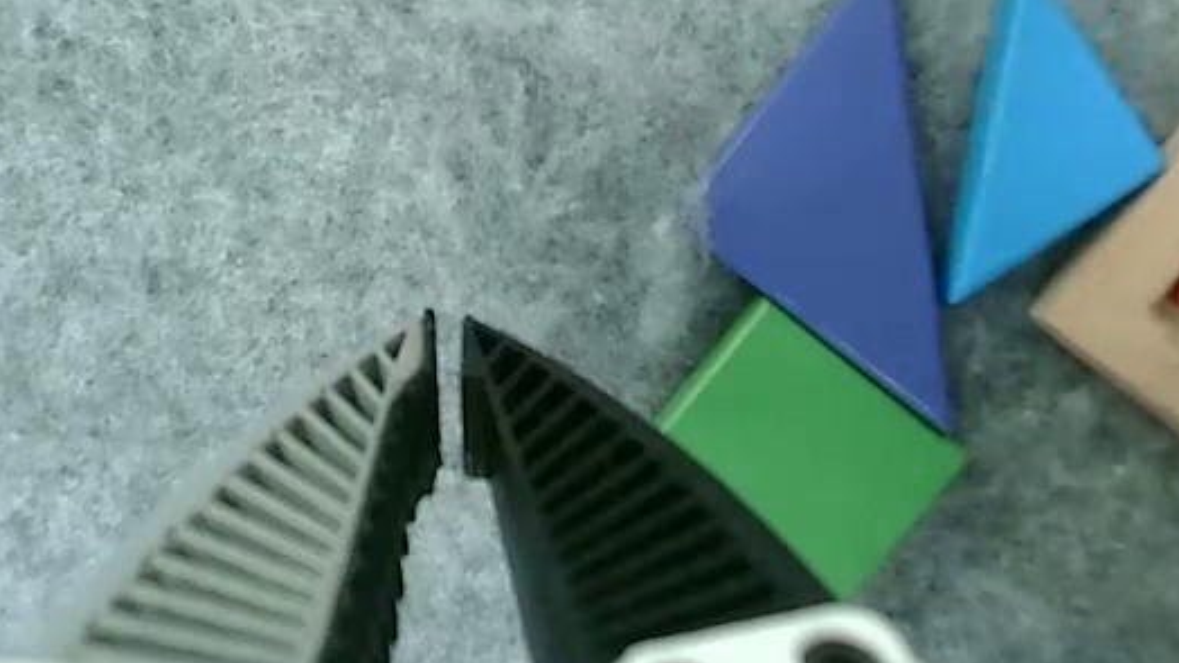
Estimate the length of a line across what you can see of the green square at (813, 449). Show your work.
Actual size ≈ 3.5 cm
Opposite edges: (707, 358), (908, 530)
Size in pixels = sqrt((908 - 707)^2 + (530 - 358)^2) = 265 px
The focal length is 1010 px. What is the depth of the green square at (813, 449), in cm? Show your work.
Depth = focal length * actual size / size in pixels = 1010 * 3.5 / 265 = 13.3 cm
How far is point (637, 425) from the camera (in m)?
0.107
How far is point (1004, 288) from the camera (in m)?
0.146
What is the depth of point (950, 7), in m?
0.146
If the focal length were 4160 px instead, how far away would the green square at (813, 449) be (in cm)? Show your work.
Depth = focal length * actual size / size in pixels = 4160 * 3.5 / 265 = 54.9 cm
